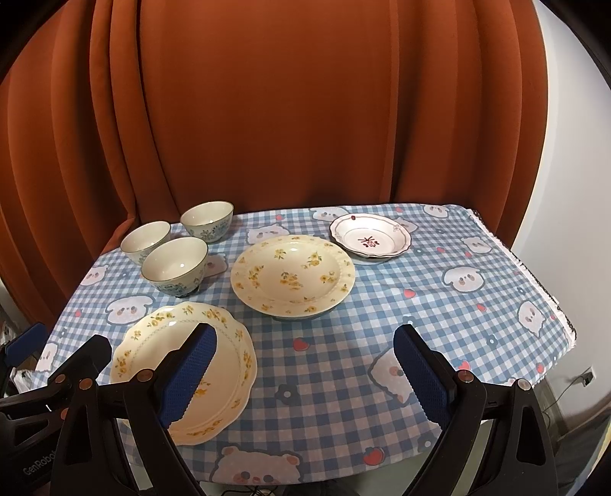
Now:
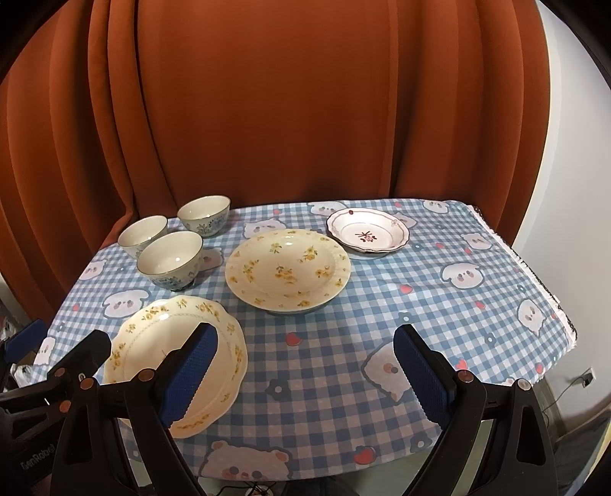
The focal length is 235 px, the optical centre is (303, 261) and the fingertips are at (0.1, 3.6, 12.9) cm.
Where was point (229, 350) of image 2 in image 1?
[238, 356]
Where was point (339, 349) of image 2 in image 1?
[346, 354]
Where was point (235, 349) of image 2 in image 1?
[244, 355]
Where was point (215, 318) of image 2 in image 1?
[222, 324]
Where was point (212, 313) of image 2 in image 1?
[219, 319]
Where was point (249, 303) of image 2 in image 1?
[256, 309]
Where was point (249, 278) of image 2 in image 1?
[254, 284]
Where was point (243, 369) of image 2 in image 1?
[253, 375]
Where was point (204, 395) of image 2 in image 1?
[213, 401]
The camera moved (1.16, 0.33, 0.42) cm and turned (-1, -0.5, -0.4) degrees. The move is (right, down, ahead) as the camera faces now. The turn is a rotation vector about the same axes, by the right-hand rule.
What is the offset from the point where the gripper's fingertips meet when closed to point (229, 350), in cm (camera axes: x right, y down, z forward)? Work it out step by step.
In image 1: (238, 356)
Lens distortion: small
Without the rotation = (238, 356) rotated by (1, 0.5, 0.4) degrees = (240, 351)
Shift in x = 240 - 229 = 11 px
Pixels from centre = 240 - 303 = -63 px
Depth = (focal length * move right - pixels from centre * move ahead) / shift = (235 * 1.16 - (-63) * 0.42) / 11 = (272.6 - (-26.46)) / 11 = 299.06 / 11 = 27.2 cm
Right of the camera: about -9.4 cm
Down from the camera: about 11.2 cm
From the fingertips = (right, down, depth) - fingertips = (-9.4, 11.2, 27.2) - (0.1, 3.6, 12.9) = (-9.5, 7.6, 14.3) cm
If I closed now, would that point be between the fingertips? no
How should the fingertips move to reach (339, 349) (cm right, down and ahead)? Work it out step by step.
In image 1: (346, 354)
Lens distortion: small
Without the rotation = (346, 354) rotated by (1, 0.5, 0.4) degrees = (347, 350)
Shift in x = 347 - 339 = 8 px, too small to triangulate
Depth by eye: about 29.4 cm
Right of the camera: about 4.8 cm
Down from the camera: about 11.7 cm
From the fingertips = (right, down, depth) - fingertips = (4.8, 11.7, 29.4) - (0.1, 3.6, 12.9) = (4.7, 8.1, 16.5) cm
If I closed now, would that point be between the fingertips? no
